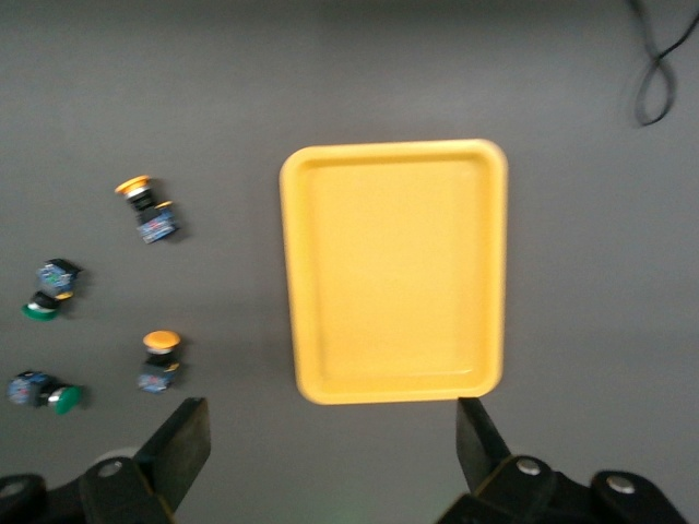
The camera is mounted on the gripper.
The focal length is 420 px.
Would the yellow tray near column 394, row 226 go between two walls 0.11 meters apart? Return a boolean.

False

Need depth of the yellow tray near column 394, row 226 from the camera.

0.544 meters.

